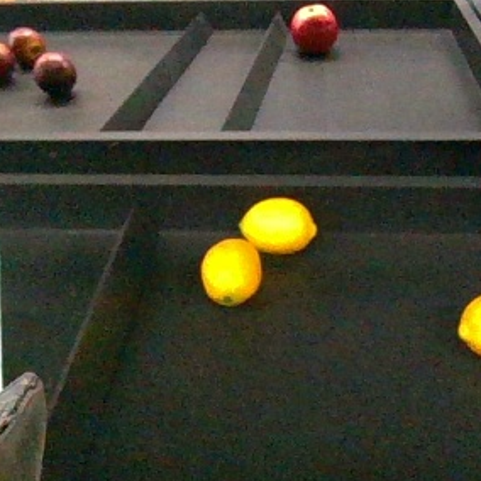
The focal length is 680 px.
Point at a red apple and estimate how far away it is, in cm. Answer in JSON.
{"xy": [314, 27], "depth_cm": 136.5}
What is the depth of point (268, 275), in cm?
81.1
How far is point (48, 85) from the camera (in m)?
1.23
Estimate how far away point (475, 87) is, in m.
1.25
